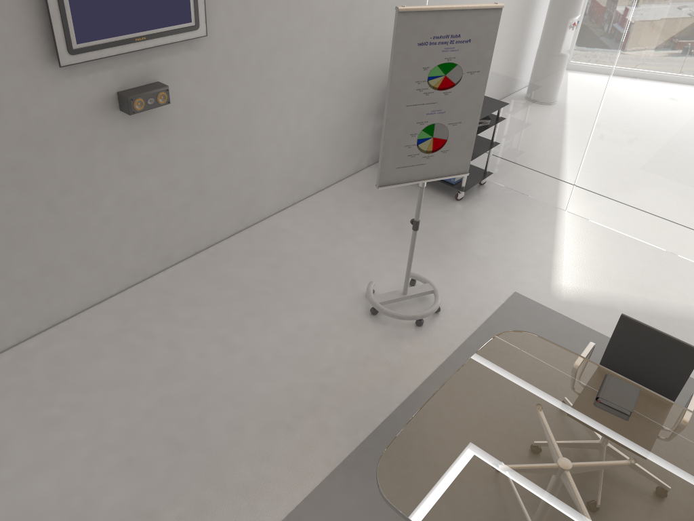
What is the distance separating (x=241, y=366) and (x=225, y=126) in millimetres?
1794

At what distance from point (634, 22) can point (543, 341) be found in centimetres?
304

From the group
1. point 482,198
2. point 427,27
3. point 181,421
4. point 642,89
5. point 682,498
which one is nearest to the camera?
point 682,498

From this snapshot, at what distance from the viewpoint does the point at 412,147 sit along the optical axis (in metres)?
3.64

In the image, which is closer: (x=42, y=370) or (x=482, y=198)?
(x=42, y=370)

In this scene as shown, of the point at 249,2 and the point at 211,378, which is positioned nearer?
the point at 211,378

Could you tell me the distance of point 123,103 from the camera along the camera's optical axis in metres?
3.65

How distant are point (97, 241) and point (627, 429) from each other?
3306 mm

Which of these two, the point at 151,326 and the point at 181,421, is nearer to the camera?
the point at 181,421

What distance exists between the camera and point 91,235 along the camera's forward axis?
3932 mm

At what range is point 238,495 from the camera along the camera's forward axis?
3.09 meters

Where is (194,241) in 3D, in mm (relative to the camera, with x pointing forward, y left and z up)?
(4696, 1194, 151)

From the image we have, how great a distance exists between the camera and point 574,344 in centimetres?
421

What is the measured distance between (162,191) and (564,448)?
10.1 ft

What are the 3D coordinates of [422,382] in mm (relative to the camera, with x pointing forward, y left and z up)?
(3810, -479, -776)

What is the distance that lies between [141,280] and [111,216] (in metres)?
0.63

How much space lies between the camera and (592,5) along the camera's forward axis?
4.86 metres

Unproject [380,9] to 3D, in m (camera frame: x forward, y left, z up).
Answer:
(5.29, -0.30, 2.21)

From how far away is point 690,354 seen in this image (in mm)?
3072

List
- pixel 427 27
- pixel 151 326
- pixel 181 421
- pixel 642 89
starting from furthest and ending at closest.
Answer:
pixel 642 89 > pixel 151 326 > pixel 181 421 > pixel 427 27

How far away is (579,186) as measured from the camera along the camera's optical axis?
556cm

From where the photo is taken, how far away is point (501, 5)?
3324 mm

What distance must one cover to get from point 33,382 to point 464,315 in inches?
113
